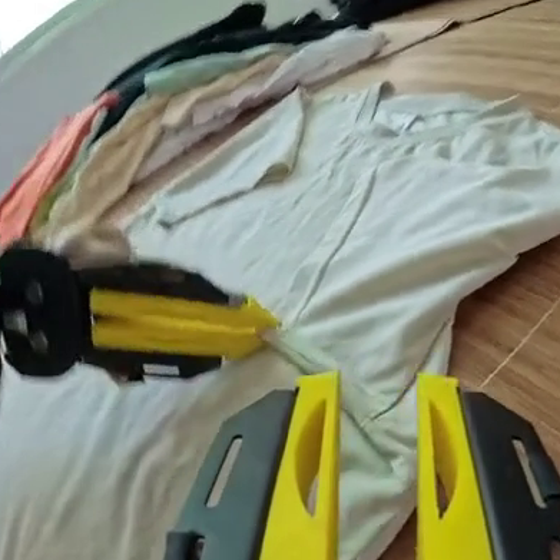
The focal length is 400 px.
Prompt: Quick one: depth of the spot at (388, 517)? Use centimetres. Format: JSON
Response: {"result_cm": 14.3}

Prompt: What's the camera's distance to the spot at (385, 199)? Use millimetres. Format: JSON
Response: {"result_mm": 324}

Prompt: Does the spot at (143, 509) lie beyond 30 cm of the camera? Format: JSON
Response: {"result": false}

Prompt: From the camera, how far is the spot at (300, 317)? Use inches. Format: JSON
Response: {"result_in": 10.4}

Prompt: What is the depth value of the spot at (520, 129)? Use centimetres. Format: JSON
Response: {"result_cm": 31.3}

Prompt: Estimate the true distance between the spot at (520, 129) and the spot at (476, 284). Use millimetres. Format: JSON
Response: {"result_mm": 206}

